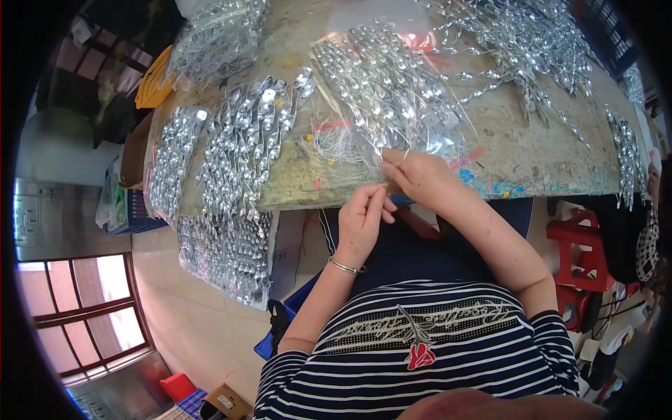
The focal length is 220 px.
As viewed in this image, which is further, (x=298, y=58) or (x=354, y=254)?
(x=298, y=58)

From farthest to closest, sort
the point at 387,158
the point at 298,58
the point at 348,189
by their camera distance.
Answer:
the point at 298,58
the point at 348,189
the point at 387,158

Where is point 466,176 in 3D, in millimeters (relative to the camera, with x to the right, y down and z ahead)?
(202, -52, 322)

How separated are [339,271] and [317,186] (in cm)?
14.9

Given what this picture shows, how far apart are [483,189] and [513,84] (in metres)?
0.26

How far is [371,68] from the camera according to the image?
34.2 centimetres

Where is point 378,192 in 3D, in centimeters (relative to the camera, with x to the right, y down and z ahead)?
(4.6, -2.2, 30.3)

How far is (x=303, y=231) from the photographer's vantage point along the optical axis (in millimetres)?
1039

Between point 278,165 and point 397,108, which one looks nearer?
point 397,108

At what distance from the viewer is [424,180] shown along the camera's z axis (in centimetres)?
25.3

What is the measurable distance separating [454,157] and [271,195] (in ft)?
1.08

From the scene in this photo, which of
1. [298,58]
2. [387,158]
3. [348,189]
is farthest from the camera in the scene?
[298,58]

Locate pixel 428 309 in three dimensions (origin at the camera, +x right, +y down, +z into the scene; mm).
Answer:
(92, 112, 208)

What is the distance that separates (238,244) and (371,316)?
661 mm

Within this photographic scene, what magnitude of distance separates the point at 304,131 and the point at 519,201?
1.509 feet

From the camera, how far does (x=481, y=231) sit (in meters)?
0.23

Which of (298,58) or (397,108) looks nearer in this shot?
(397,108)

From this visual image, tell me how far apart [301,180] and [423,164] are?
0.701ft

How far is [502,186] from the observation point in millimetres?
308

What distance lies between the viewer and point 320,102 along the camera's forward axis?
37.1 cm

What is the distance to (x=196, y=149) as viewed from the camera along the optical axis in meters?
0.43

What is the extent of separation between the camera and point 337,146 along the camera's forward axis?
361mm

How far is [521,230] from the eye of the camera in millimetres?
344
